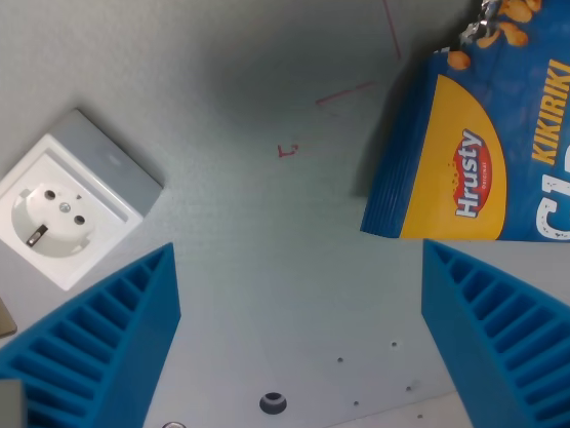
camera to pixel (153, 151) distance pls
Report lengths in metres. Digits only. 0.341
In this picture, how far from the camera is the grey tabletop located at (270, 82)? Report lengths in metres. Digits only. 0.327
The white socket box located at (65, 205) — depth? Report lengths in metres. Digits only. 0.310
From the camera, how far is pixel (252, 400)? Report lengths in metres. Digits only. 0.404
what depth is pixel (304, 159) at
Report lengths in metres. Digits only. 0.343
